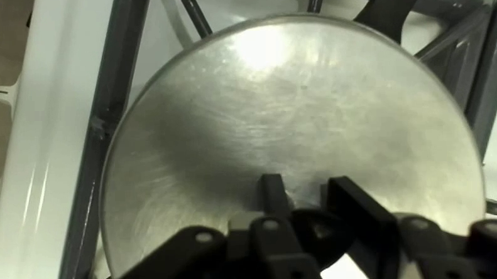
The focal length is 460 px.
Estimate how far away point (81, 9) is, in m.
0.284
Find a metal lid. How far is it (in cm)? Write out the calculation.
Position in the image: (296, 98)
Endpoints: (106, 157), (462, 114)
Apparent size = √((462 - 106)² + (157 - 114)²) = 359 px
Actual size ≈ 13.2 cm
Distance from the camera = focal length · actual size / apparent size = 460 · 13.2 / 359 = 16.9 cm
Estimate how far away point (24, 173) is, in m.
0.290
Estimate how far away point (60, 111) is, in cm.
28.8
